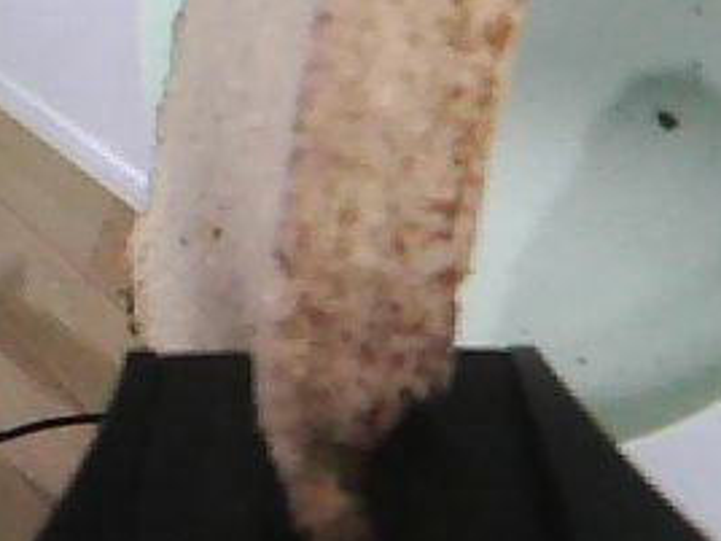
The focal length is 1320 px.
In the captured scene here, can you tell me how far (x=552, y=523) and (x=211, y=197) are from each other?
5.7 cm

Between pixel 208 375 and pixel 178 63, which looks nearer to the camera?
pixel 208 375

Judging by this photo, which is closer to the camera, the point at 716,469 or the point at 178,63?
the point at 178,63

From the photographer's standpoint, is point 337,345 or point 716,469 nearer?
point 337,345

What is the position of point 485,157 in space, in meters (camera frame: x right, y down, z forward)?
(0.010, -0.009, 0.106)

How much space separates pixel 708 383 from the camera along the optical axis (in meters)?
0.24

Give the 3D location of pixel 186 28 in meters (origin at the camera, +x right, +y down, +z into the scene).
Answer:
(-0.020, -0.028, 0.153)

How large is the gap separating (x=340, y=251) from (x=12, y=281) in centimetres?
165.2

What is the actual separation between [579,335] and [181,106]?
128 mm

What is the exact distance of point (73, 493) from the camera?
0.333ft

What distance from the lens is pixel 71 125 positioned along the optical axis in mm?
356

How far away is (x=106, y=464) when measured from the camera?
0.343 ft

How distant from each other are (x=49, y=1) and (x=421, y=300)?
278 mm

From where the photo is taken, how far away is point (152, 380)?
4.49 inches

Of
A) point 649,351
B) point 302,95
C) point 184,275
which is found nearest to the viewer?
point 302,95

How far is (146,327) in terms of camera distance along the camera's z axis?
0.513 feet

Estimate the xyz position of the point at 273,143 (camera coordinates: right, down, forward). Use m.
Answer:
(-0.007, -0.011, 0.113)

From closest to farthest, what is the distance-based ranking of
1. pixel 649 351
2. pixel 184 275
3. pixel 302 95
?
1. pixel 302 95
2. pixel 184 275
3. pixel 649 351

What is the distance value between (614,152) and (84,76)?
0.16 metres

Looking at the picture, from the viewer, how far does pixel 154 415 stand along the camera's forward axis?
0.358ft

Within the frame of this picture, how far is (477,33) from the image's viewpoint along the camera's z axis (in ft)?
0.33

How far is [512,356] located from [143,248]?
0.06m

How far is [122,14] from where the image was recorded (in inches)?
13.45
